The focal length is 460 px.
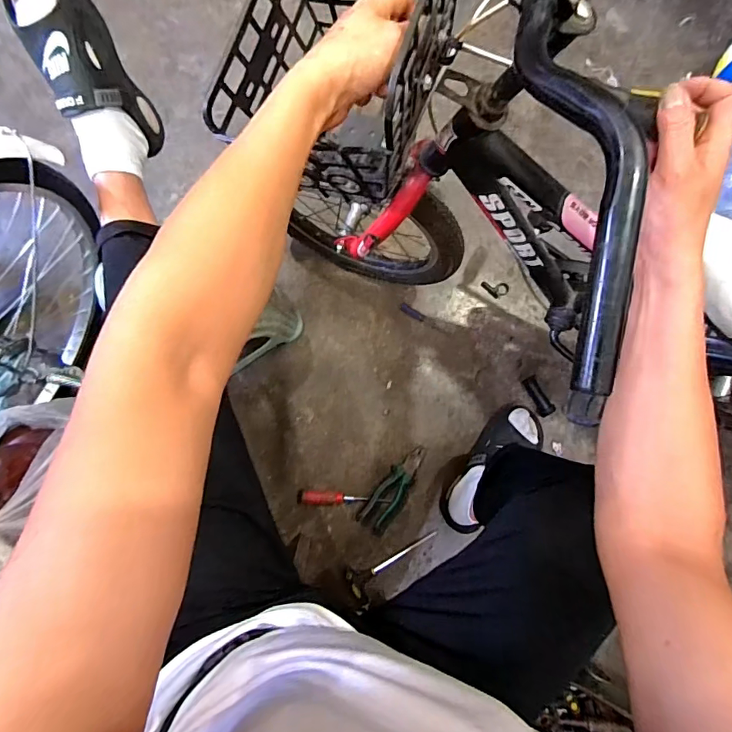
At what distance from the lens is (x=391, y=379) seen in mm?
971

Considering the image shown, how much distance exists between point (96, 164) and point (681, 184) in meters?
0.735

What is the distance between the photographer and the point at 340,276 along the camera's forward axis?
969 millimetres

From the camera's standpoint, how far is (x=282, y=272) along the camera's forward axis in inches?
37.76

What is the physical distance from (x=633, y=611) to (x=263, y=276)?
1.187 ft

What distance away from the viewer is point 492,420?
0.940 metres

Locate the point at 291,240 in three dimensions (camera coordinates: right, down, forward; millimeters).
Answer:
(-154, -260, 947)

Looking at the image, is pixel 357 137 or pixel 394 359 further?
pixel 394 359

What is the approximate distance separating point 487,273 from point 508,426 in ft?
1.058

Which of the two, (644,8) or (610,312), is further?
(644,8)

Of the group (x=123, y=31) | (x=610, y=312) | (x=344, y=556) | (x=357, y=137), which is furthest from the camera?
(x=123, y=31)

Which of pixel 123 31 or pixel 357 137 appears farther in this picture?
pixel 123 31

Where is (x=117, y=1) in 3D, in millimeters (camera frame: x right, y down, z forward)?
(-551, -808, 1016)

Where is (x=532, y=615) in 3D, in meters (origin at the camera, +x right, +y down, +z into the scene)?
(0.165, 0.247, 0.455)

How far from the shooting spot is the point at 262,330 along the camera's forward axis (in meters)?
0.813

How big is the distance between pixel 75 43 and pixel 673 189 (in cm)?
72.9

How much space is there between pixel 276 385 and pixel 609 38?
3.472 ft

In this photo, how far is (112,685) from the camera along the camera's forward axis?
0.610ft

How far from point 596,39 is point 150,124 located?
3.213ft

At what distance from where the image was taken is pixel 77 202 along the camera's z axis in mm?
713

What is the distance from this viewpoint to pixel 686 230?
36.2cm

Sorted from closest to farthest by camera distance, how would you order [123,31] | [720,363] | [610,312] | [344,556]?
[610,312] → [720,363] → [344,556] → [123,31]

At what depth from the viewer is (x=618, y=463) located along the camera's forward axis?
383 millimetres
